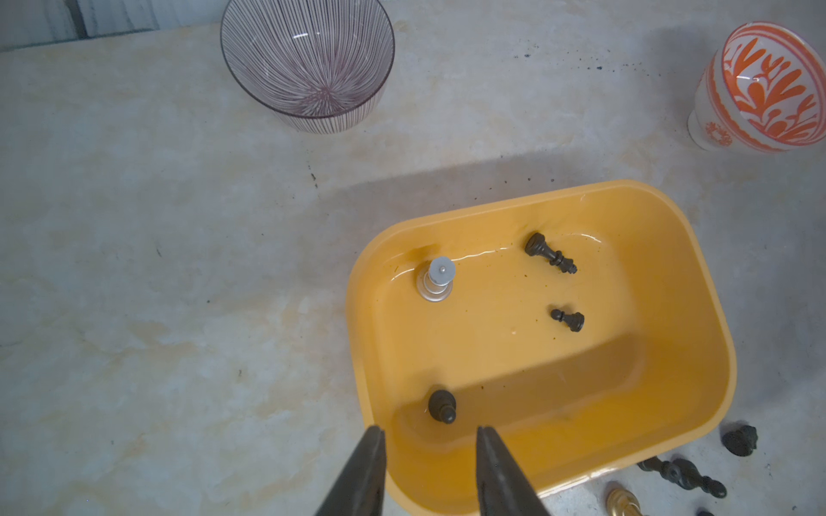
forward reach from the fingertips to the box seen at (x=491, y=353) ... 116 mm.
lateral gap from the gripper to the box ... Right 56 mm.
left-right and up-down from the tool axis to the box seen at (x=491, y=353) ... Right 56 mm, down 72 mm.
